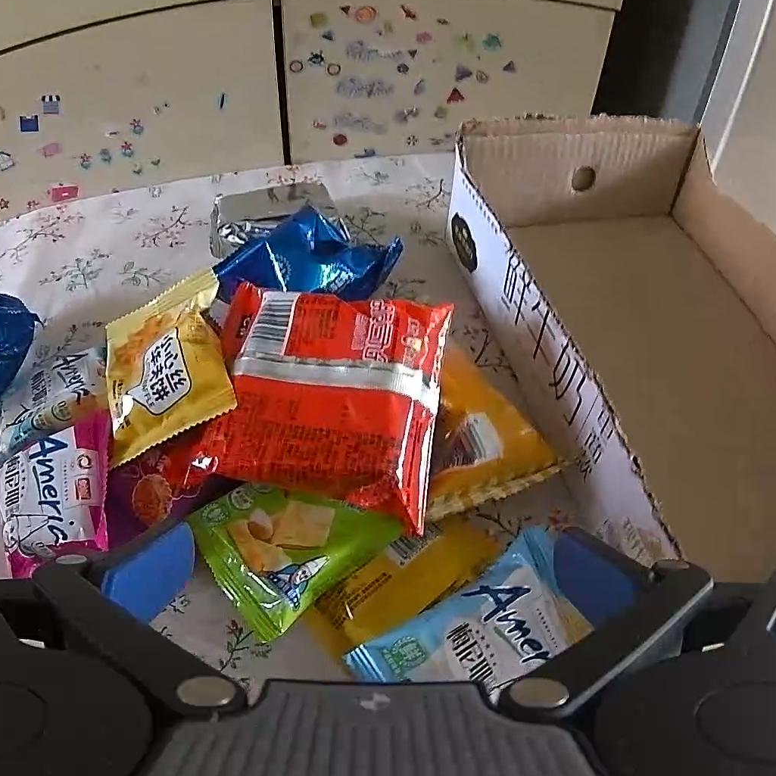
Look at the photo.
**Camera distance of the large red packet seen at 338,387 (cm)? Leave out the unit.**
20.5

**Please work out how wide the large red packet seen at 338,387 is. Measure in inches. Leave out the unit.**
3.0

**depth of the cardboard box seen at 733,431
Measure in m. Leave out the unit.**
0.262

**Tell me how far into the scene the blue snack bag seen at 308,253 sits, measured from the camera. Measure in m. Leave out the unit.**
0.280

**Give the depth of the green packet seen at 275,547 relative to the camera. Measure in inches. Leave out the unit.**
8.1

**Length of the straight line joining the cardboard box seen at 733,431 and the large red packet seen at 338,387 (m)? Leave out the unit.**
0.218

